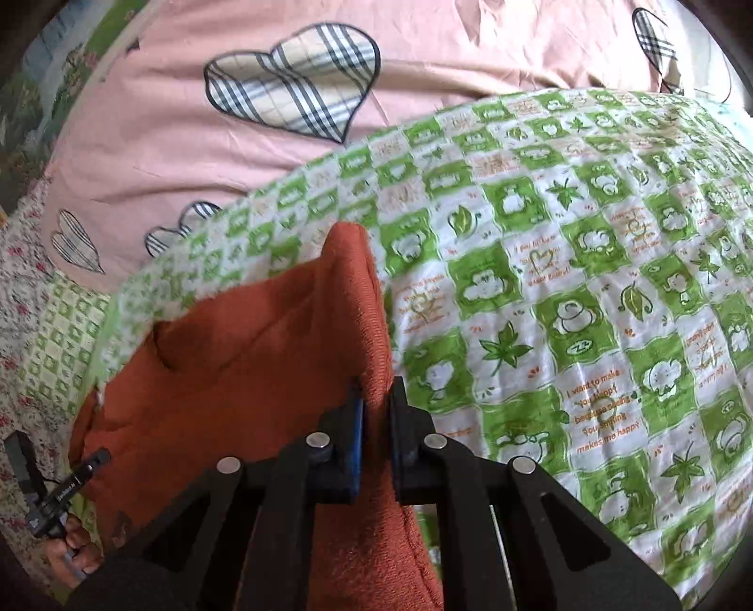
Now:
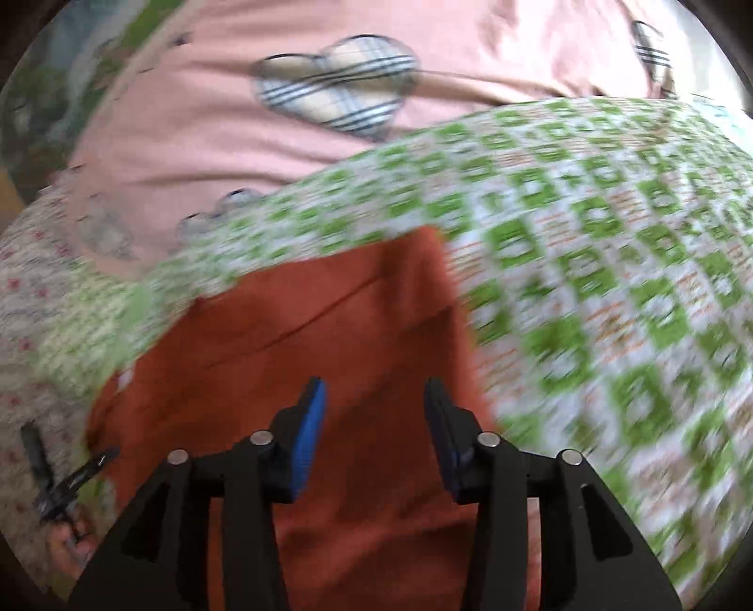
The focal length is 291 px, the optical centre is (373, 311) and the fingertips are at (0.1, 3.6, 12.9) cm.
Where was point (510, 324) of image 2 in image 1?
[473, 390]
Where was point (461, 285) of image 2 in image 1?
[417, 333]
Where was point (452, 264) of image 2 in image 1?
[410, 303]
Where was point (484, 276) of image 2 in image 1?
[446, 322]
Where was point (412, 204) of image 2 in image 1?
[371, 222]
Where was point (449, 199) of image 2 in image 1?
[413, 217]
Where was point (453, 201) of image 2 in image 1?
[417, 220]
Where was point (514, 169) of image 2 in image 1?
[494, 178]
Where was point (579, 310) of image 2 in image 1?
[563, 380]
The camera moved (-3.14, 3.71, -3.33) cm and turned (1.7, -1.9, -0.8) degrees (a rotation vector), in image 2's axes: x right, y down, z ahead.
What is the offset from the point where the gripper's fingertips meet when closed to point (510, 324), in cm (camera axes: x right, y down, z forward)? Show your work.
Same point in image 1: (473, 390)
Lens distortion: small
Without the rotation = (473, 390) rotated by (-1.7, 1.9, 0.8) degrees = (484, 402)
Shift in y = 402 - 324 = 78 px
Pixels from centre = 402 - 311 = 91 px
Depth = (focal length × move down - pixels from centre × move ahead) / shift = (291 × 3.71 - 91 × (-3.33)) / 78 = (1079.61 - (-303.03)) / 78 = 1382.64 / 78 = 17.7 cm
Right of the camera ≈ 9.1 cm
Down from the camera ≈ 0.9 cm
From the fingertips = (right, down, depth) - fingertips = (9.1, 0.9, 17.7) - (0.1, 3.6, 12.9) = (9.0, -2.7, 4.8) cm
Between the fingers? no
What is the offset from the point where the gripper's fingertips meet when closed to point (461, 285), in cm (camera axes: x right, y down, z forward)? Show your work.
Same point in image 1: (417, 333)
Lens distortion: small
Without the rotation = (417, 333) rotated by (-1.7, 1.9, 0.8) degrees = (427, 343)
Shift in y = 343 - 285 = 58 px
Pixels from centre = 343 - 311 = 32 px
Depth = (focal length × move down - pixels from centre × move ahead) / shift = (291 × 3.71 - 32 × (-3.33)) / 58 = (1079.61 - (-106.56)) / 58 = 1186.17 / 58 = 20.5 cm
Right of the camera ≈ 6.4 cm
Down from the camera ≈ -1.8 cm
From the fingertips = (right, down, depth) - fingertips = (6.4, -1.8, 20.5) - (0.1, 3.6, 12.9) = (6.3, -5.4, 7.6) cm
Between the fingers? no
